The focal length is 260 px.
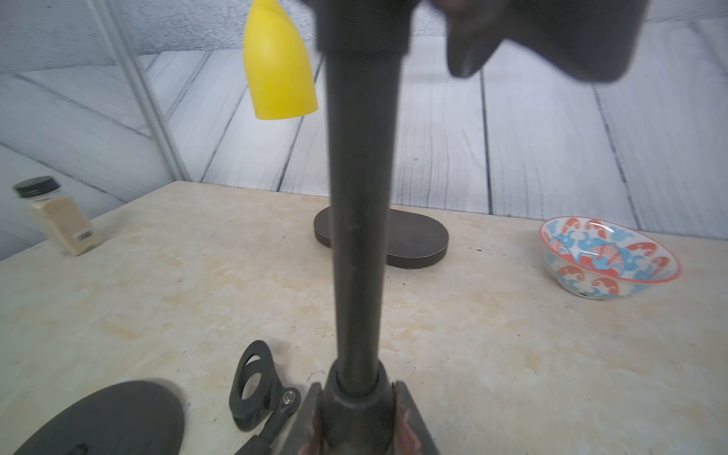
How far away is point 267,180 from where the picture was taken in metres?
0.61

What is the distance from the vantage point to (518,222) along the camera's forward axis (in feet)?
1.41

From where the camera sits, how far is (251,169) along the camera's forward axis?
605mm

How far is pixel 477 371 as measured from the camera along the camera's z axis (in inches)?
9.10

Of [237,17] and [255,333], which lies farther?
[237,17]

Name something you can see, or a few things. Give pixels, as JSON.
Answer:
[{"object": "black pole", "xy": [361, 196]}]

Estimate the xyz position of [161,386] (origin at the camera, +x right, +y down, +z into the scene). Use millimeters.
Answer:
(-171, 116, 220)

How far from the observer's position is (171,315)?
299 mm

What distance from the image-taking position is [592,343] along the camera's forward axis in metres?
0.25

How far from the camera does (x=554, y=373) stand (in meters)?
0.23

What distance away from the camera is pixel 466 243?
38.6cm

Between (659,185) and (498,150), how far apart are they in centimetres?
22.6

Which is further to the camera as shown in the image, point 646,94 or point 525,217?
point 525,217

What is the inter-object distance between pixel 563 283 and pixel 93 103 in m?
0.84

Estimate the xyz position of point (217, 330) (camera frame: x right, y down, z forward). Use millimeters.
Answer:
(-156, 90, 279)

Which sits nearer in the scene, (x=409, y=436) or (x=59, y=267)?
(x=409, y=436)

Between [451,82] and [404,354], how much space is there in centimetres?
40.0

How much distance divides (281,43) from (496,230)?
0.38 metres
